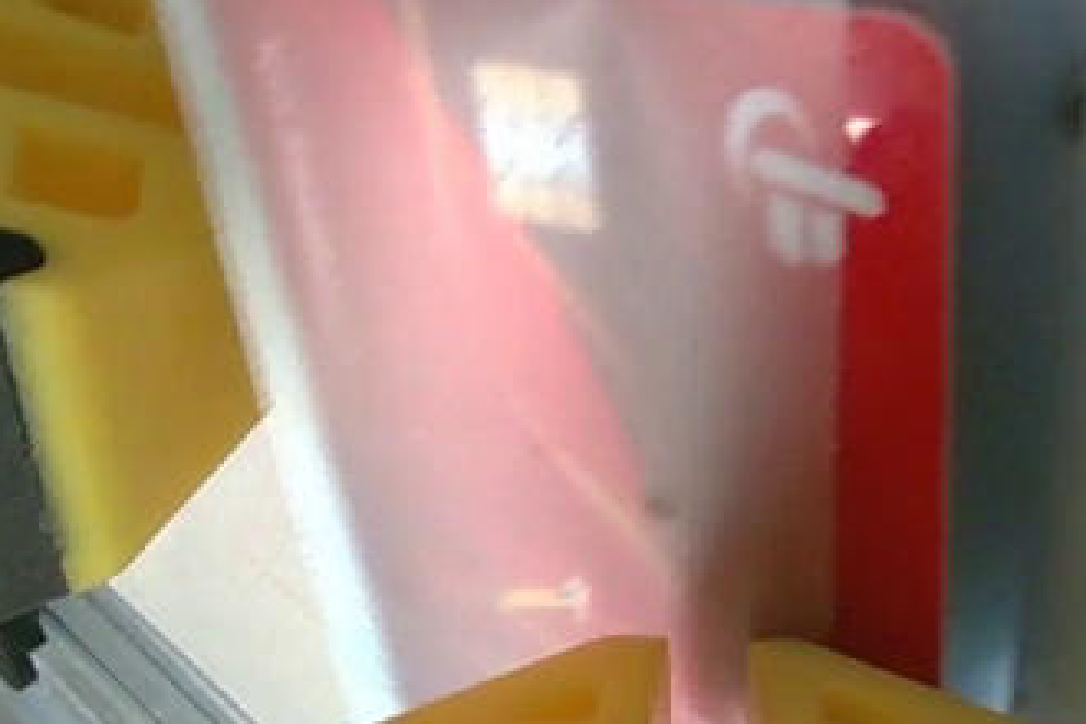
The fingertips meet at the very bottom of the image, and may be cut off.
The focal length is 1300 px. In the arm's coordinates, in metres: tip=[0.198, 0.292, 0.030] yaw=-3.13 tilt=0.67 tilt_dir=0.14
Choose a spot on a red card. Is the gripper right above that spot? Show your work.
Red card: pixel (900, 301)
Spot straight below the gripper: (724, 681)
Gap right in the picture ~ 0.009 m
Gap up in the picture ~ 0.036 m
Picture right, in the arm's axes = (cos(yaw), sin(yaw)) = (cos(-3.13), sin(-3.13)) = (-1.000, -0.012)
Picture up, in the arm's axes = (-sin(yaw), cos(yaw)) = (0.012, -1.000)
Move = gap right * picture right + gap up * picture up = 0.009 * (-1.000, -0.012) + 0.036 * (0.012, -1.000) = (-0.009, -0.036) m
New position = tip + move = (0.198, 0.292) + (-0.009, -0.036) = (0.189, 0.256) m
Distance to move = sqrt((-0.009)**2 + (-0.036)**2) = 0.037 m
Lined up (within 0.02 m)? 0.037 >= 0.02, so no
